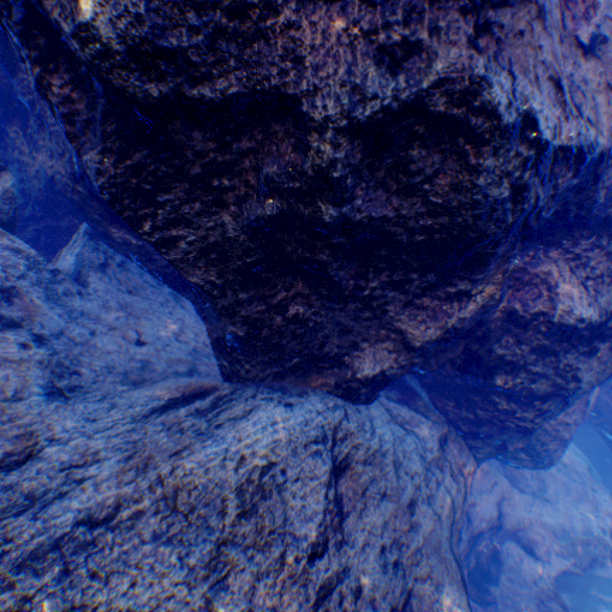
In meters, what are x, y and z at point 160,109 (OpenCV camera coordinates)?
(-0.71, -0.97, 2.10)

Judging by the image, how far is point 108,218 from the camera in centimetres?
410

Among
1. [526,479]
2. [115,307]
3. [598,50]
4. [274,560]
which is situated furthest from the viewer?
[526,479]

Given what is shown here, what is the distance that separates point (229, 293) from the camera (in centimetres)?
304

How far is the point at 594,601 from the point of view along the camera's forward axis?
24.6 ft

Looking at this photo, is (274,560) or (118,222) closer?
(274,560)

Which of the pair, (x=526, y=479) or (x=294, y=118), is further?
(x=526, y=479)

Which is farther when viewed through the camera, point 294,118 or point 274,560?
point 274,560

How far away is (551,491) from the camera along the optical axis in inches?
349

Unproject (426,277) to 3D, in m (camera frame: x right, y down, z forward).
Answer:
(0.87, -0.22, 3.31)

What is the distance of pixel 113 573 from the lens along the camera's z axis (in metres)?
2.52

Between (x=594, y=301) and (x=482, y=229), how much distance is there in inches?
82.4

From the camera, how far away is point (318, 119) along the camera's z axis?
7.06 feet

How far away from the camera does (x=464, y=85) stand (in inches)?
87.0

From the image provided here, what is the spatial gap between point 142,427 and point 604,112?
3996 mm

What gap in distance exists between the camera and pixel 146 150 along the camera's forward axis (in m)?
2.42

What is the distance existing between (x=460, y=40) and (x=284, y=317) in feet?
6.61

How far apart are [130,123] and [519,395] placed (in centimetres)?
443

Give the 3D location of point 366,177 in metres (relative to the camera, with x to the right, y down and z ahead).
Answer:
(0.33, -0.72, 2.44)

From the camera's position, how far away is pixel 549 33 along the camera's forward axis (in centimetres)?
260

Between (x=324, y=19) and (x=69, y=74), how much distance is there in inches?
53.7

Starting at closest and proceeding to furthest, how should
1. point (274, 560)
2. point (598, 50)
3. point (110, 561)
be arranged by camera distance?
point (110, 561) → point (274, 560) → point (598, 50)

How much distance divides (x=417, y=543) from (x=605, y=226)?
130 inches
